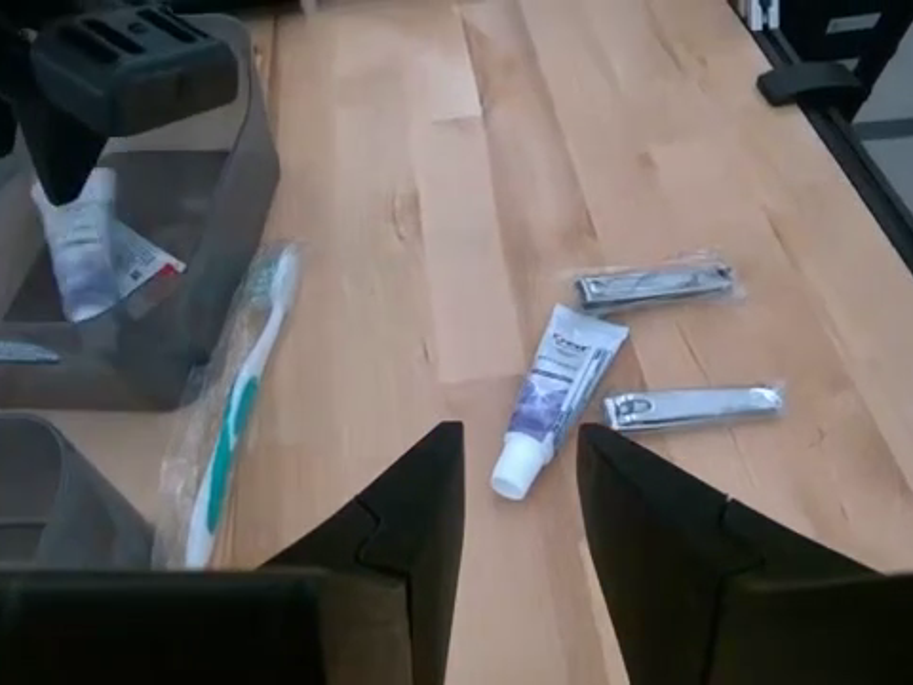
The tube located at (552, 389) lies to the gripper's right.
The arm's lateral step to align the jaws with the wrapped toothbrush located at (234, 411) is 11.4 cm left.
The scene depth at the wrapped toothbrush located at (234, 411) is 27.3 cm.
To be level with the tube located at (552, 389), the gripper must still advance 14.4 cm.
